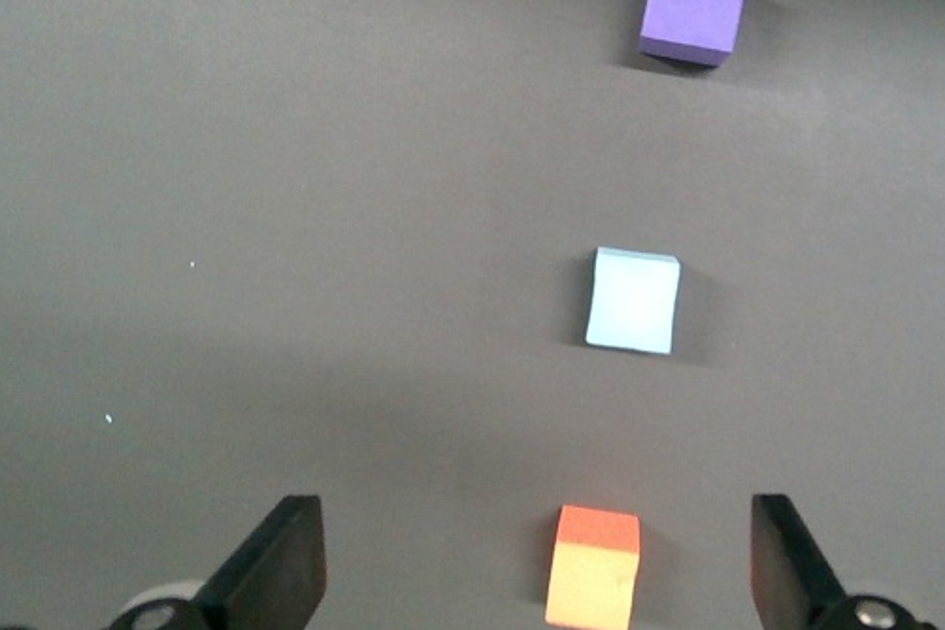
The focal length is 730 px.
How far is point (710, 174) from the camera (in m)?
0.545
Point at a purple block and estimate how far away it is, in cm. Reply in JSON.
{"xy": [696, 2], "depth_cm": 47.9}
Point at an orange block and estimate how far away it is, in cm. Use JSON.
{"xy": [595, 570], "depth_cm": 52.0}
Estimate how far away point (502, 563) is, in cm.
58.5
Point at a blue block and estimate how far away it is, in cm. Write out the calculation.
Position in the image: (634, 300)
Edge pixels: (627, 349), (638, 252)
Apparent size = √((638 − 627)² + (349 − 252)²) = 98 px
Actual size ≈ 6.9 cm
Depth = focal length × actual size ÷ apparent size = 730 × 6.9 ÷ 98 = 51.4 cm
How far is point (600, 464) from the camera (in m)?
0.572
